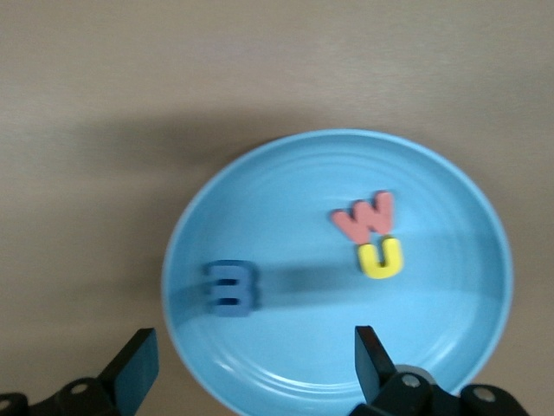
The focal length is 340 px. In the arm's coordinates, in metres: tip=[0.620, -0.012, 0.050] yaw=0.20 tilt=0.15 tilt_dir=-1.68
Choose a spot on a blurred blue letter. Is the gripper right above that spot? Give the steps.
Blurred blue letter: at (231, 289)
Spot straight below the gripper: (264, 284)
Error right in the picture ≈ -0.020 m
Error up in the picture ≈ -0.001 m
Picture right, in the arm's axes = (cos(yaw), sin(yaw)) = (cos(0.20), sin(0.20)) = (0.980, 0.199)
Picture up, in the arm's axes = (-sin(yaw), cos(yaw)) = (-0.199, 0.980)
Move = error right × picture right + error up × picture up = -0.020 × (0.980, 0.199) + (-0.001) × (-0.199, 0.980) = (-0.019, -0.005) m
Goal = tip + move = (0.620, -0.012) + (-0.019, -0.005) = (0.601, -0.017) m
Distance to move = √((-0.019)² + (-0.005)²) = 0.01965 m
Lined up (within 0.02 m)? 0.01965 < 0.02, so yes
